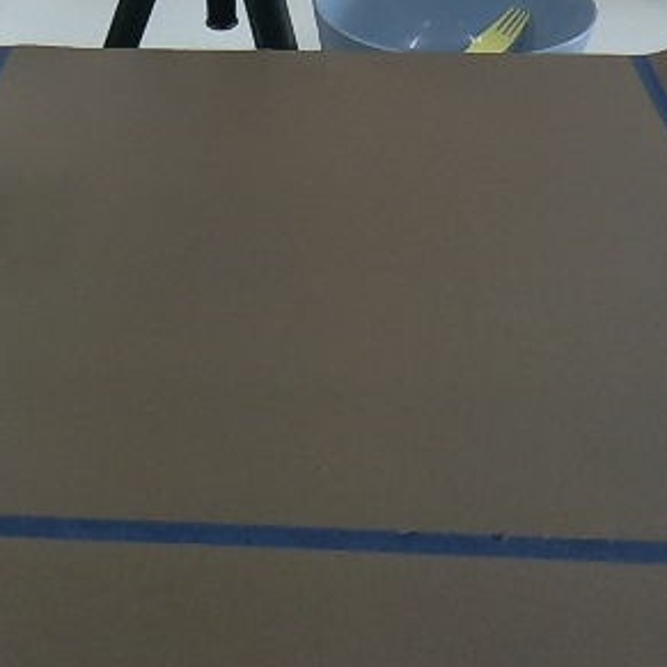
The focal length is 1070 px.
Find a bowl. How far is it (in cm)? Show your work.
Pixel: (409, 1)
Edge pixels: (312, 2), (592, 2)
Size in the image = 592 − 312 = 280 px
Actual size ≈ 19.7 cm
Distance from the camera = focal length × actual size ÷ size in the image = 1070 × 19.7 ÷ 280 = 75.3 cm
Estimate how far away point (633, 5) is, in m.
0.975
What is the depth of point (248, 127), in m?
0.593
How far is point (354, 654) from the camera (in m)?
0.329
